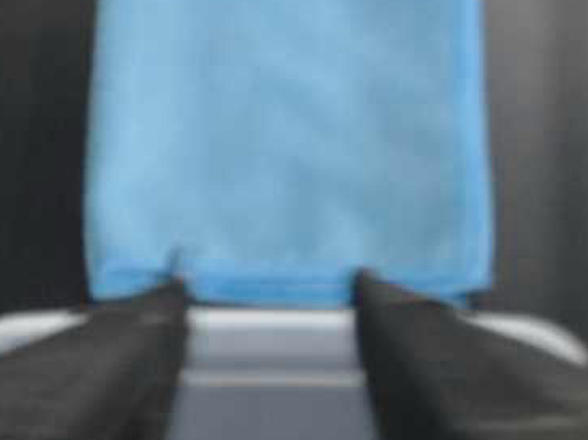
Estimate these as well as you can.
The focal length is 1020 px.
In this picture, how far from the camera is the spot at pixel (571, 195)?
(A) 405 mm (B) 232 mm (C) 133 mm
A
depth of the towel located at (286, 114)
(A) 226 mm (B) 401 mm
B
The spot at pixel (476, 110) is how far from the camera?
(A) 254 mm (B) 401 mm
B
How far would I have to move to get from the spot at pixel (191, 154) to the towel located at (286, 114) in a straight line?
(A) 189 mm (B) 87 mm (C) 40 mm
C
